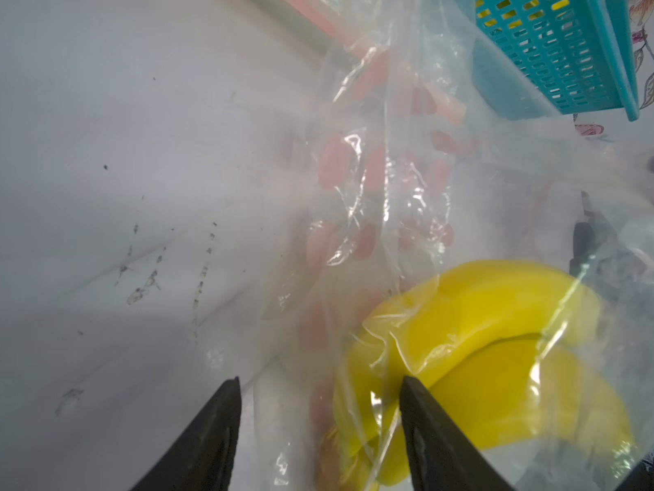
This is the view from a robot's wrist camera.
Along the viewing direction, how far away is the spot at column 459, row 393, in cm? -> approx. 10.2 cm
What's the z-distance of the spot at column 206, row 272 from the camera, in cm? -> approx. 11.7 cm
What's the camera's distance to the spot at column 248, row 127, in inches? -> approx. 5.1 in
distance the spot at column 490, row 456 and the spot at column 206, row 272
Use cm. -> approx. 12.7 cm
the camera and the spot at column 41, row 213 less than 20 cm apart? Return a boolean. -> true
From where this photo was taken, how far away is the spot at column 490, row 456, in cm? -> approx. 10.3 cm
